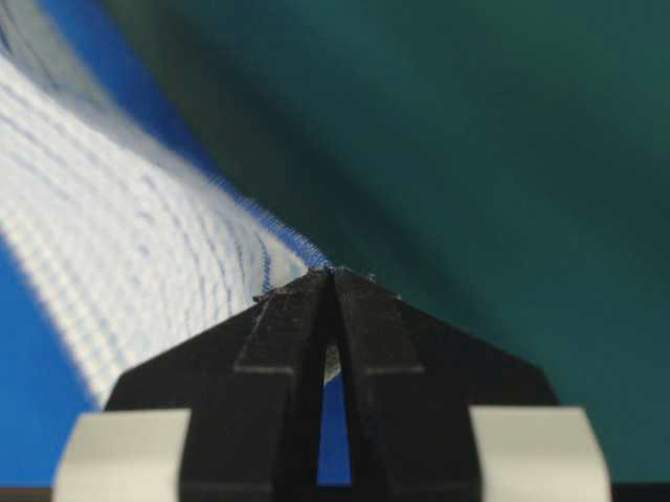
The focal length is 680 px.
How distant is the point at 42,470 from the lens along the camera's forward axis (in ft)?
1.235

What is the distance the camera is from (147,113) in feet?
1.818
